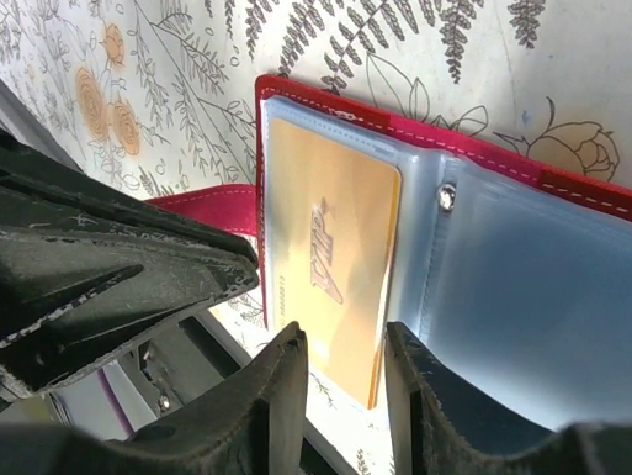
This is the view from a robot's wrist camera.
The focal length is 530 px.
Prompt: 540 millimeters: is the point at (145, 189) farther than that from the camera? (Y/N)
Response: N

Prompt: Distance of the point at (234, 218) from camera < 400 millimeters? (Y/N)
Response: Y

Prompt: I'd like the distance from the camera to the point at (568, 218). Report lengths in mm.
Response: 106 millimeters

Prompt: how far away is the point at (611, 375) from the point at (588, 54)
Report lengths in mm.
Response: 65 millimeters

